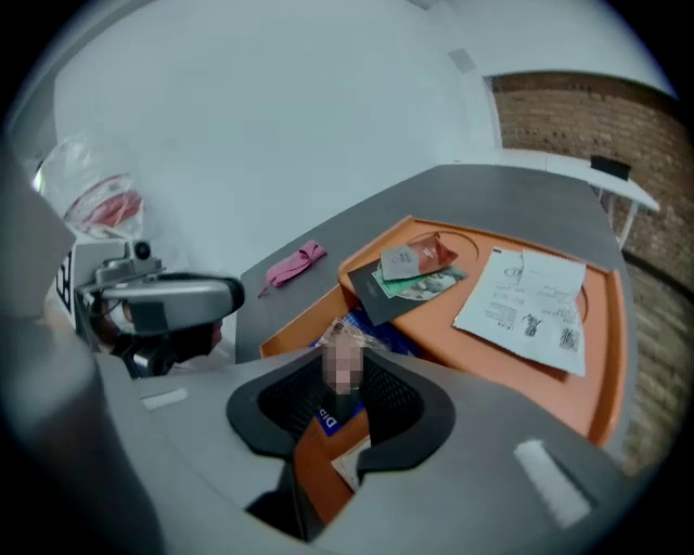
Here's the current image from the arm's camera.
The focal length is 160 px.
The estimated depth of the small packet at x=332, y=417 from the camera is 12.4 cm.
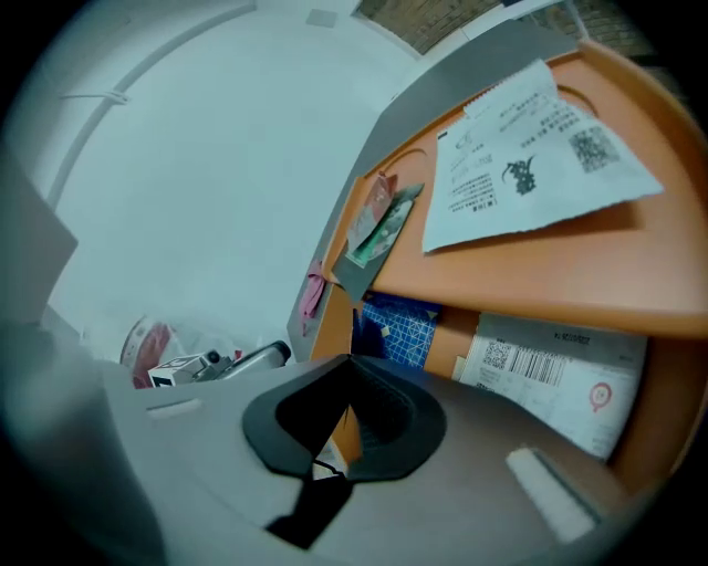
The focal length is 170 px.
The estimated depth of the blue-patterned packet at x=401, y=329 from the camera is 14.6 cm.
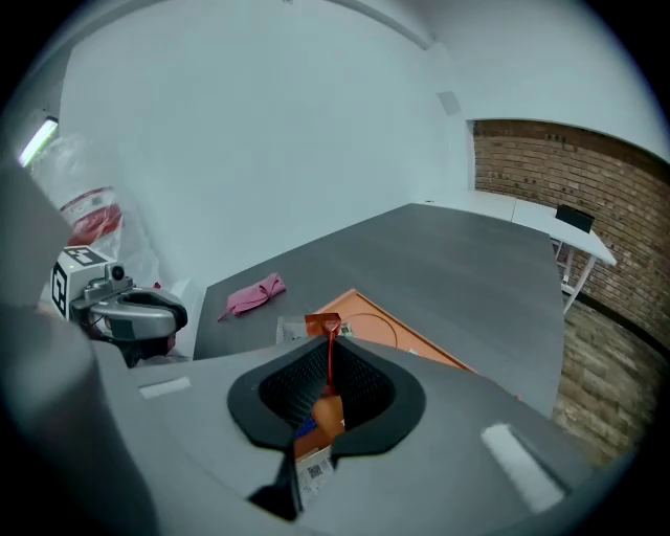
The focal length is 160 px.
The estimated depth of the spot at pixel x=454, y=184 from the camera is 110.0 cm.
